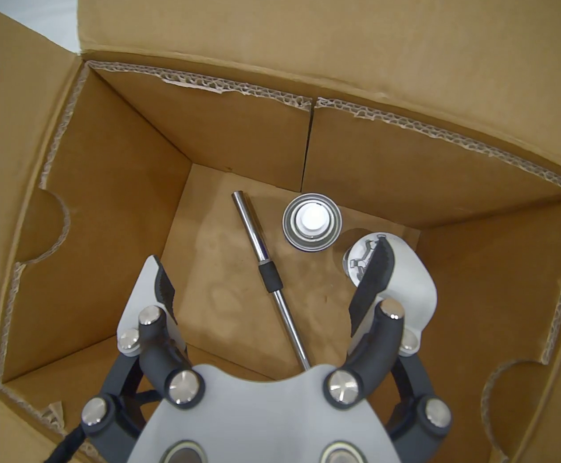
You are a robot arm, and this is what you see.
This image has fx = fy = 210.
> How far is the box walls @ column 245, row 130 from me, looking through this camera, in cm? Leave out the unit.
15.0
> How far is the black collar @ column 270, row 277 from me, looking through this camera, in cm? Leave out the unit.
23.1
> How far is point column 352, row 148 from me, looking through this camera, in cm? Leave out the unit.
13.1
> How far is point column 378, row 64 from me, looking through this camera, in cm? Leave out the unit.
8.8
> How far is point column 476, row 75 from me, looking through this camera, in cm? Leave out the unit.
8.2
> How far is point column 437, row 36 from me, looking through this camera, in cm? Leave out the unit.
7.9
